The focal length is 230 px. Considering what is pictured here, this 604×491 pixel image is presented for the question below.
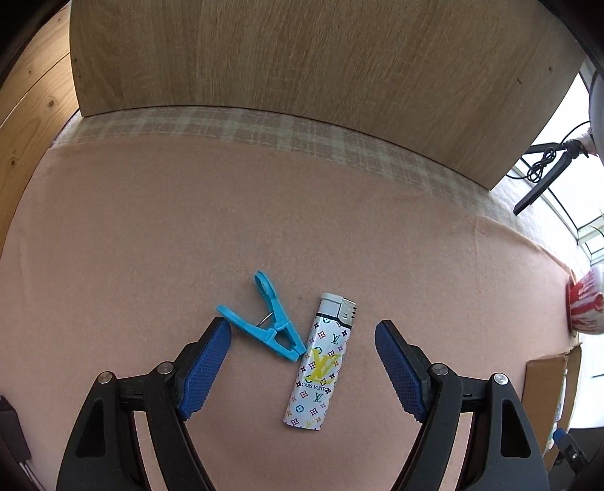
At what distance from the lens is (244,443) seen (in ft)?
0.339

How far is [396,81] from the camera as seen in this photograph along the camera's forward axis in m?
0.150

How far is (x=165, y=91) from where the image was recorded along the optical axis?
0.156m

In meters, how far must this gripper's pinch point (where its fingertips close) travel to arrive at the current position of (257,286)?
0.032

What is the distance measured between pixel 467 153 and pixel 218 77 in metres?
0.273

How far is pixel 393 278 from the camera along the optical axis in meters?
0.157

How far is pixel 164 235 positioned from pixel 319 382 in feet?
0.425

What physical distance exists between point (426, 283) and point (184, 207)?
7.28 inches

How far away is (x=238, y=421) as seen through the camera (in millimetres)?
108

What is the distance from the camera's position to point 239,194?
0.152 meters

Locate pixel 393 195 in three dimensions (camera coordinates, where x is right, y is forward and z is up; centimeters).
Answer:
(7.7, 18.3, 5.3)

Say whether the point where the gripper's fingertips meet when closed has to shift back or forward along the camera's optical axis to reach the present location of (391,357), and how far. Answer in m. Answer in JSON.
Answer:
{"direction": "back", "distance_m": 0.041}

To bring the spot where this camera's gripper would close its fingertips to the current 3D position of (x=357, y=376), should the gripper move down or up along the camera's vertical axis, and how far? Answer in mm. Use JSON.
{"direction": "down", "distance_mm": 39}

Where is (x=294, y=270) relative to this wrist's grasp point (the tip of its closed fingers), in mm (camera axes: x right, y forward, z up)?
(-4, 13, 27)

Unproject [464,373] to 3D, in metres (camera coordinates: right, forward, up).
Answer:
(0.138, 0.146, -0.098)

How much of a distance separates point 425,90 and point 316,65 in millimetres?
102

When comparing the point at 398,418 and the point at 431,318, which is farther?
the point at 431,318

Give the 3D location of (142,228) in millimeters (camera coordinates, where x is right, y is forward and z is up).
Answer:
(-107, 130, 20)

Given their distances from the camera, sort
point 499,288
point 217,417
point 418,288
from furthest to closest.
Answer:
point 499,288 → point 418,288 → point 217,417

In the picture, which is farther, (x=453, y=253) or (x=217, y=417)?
(x=453, y=253)

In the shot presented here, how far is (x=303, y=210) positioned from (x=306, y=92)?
0.377ft

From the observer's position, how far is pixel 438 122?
0.177m

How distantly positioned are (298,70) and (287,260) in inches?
6.33

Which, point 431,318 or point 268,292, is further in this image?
point 431,318

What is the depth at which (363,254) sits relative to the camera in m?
0.158

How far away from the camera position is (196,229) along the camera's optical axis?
13.8 cm

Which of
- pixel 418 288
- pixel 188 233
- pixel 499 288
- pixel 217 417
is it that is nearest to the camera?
pixel 217 417
